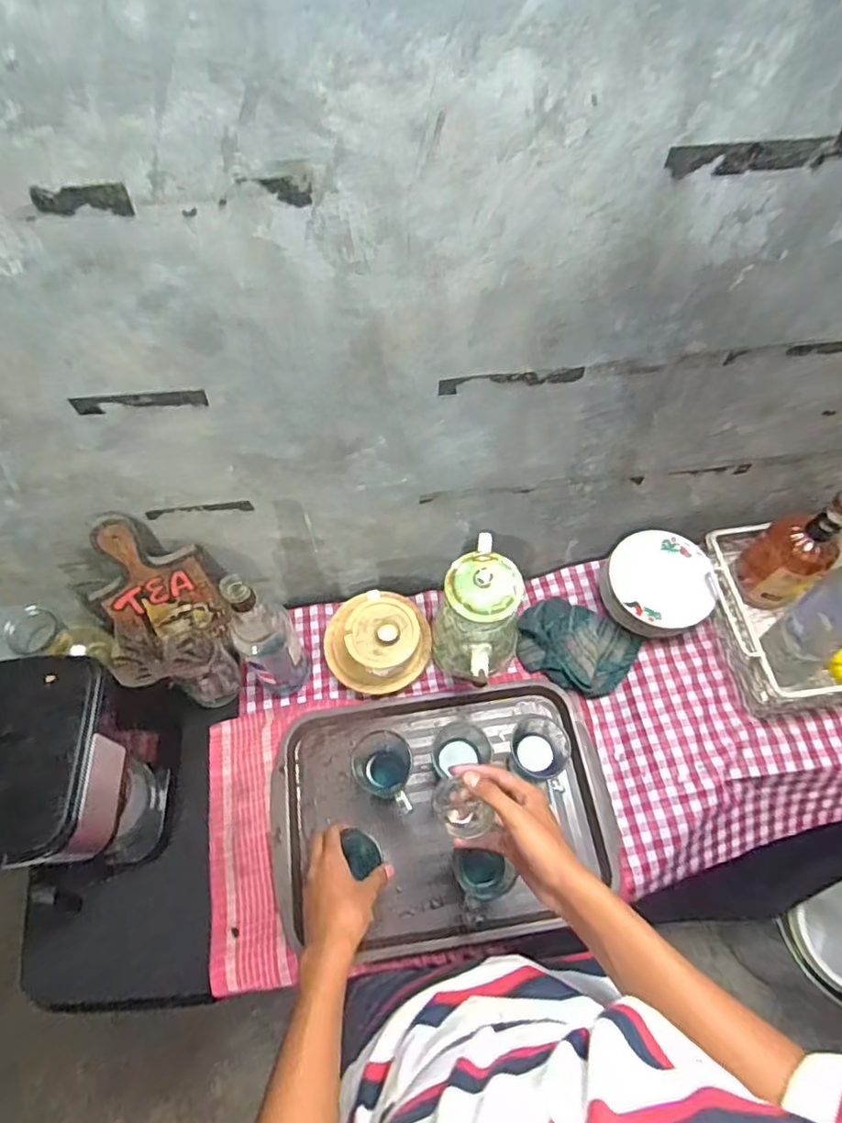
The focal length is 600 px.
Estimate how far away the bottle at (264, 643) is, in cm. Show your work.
Endpoints: (232, 575), (290, 696)
Actual size: about 17.2 cm
Size in the image = sqrt((290 - 232)^2 + (696 - 575)^2) = 134 px
Distance from the camera = focal length * actual size / size in the image = 600 * 17.2 / 134 = 77.0 cm
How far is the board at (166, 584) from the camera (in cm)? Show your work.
Endpoints: (90, 599), (222, 599)
Actual size: about 17.0 cm
Size in the image = 222 - 90 = 132 px
Distance from the camera = focal length * actual size / size in the image = 600 * 17.0 / 132 = 77.3 cm
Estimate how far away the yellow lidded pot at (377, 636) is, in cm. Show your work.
Endpoints: (323, 643), (432, 643)
Actual size: about 15.4 cm
Size in the image = 432 - 323 = 109 px
Distance from the camera = focal length * actual size / size in the image = 600 * 15.4 / 109 = 84.8 cm
